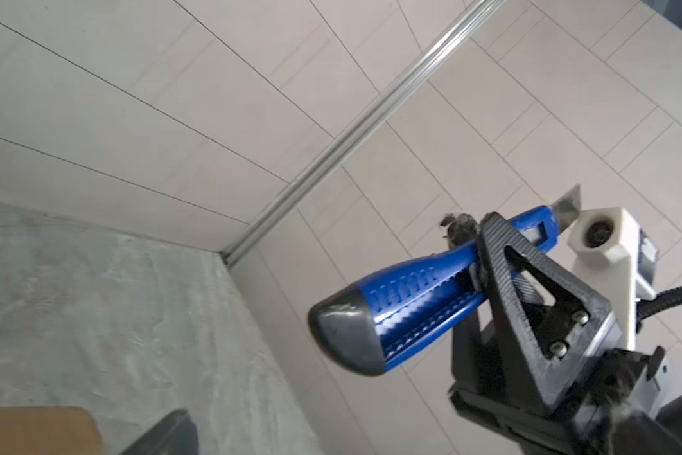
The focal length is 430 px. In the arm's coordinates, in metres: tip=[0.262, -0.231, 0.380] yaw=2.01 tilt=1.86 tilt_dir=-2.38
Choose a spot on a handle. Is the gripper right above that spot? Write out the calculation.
Handle: pixel (409, 302)
Spot straight below the gripper: below the picture
Gap right in the picture ≈ -0.001 m
Gap up in the picture ≈ 0.076 m
Picture right, in the arm's axes = (cos(yaw), sin(yaw)) = (cos(2.01), sin(2.01)) = (-0.425, 0.905)
Picture up, in the arm's axes = (-sin(yaw), cos(yaw)) = (-0.905, -0.425)
Move = gap right × picture right + gap up × picture up = -0.001 × (-0.425, 0.905) + 0.076 × (-0.905, -0.425) = (-0.068, -0.033) m
Goal = tip + move = (0.262, -0.231) + (-0.068, -0.033) = (0.194, -0.264) m
Distance to move = √((-0.068)² + (-0.033)²) = 0.076 m
Lined up (within 0.02 m)? 0.076 ≥ 0.02, so no
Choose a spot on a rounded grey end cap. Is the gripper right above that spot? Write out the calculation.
Rounded grey end cap: pixel (341, 334)
Spot straight below the gripper: below the picture
Gap right in the picture ≈ -0.013 m
Gap up in the picture ≈ 0.062 m
Picture right, in the arm's axes = (cos(yaw), sin(yaw)) = (cos(2.01), sin(2.01)) = (-0.425, 0.905)
Picture up, in the arm's axes = (-sin(yaw), cos(yaw)) = (-0.905, -0.425)
Move = gap right × picture right + gap up × picture up = -0.013 × (-0.425, 0.905) + 0.062 × (-0.905, -0.425) = (-0.051, -0.038) m
Goal = tip + move = (0.262, -0.231) + (-0.051, -0.038) = (0.211, -0.269) m
Distance to move = √((-0.051)² + (-0.038)²) = 0.064 m
Lined up (within 0.02 m)? 0.064 ≥ 0.02, so no
